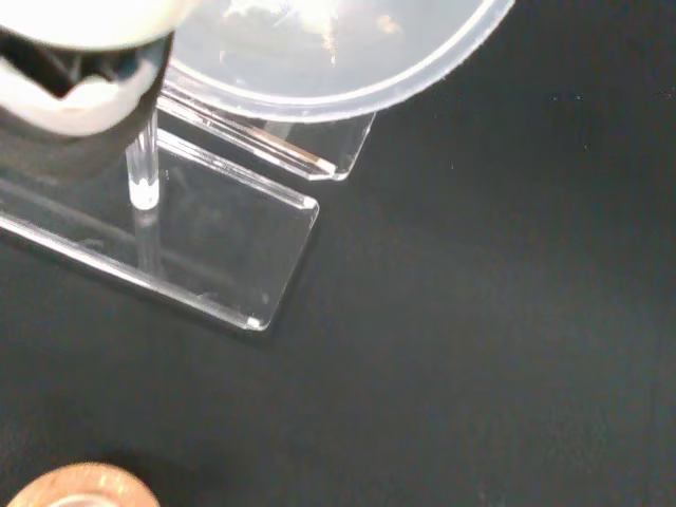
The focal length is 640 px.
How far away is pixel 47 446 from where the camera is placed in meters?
0.337

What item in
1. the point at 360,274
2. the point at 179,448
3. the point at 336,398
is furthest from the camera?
the point at 360,274

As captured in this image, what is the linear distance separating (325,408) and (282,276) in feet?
0.278

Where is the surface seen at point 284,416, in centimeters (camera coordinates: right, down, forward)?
(-3.2, 9.4, 37.2)

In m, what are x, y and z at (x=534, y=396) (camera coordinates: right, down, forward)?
(0.124, 0.091, 0.415)

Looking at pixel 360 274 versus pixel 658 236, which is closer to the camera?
pixel 360 274

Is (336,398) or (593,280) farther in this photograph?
(593,280)

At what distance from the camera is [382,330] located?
0.406 m

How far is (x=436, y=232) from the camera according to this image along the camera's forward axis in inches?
17.39

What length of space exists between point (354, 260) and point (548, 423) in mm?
160

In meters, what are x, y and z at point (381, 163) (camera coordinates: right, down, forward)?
(0.029, -0.064, 0.451)

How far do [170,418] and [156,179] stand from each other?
13.6cm

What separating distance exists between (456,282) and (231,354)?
156mm

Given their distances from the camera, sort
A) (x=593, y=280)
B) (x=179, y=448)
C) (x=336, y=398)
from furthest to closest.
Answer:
(x=593, y=280) > (x=336, y=398) > (x=179, y=448)

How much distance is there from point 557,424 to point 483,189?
167mm

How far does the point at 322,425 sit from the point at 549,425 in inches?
5.78

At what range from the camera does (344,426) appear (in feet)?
1.242

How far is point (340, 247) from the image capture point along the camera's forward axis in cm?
41.9

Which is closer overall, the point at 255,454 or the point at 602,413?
the point at 255,454

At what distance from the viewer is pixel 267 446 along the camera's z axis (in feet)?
1.194

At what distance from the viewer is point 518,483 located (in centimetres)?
39.2

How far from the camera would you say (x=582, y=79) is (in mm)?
528

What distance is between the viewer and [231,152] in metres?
0.425
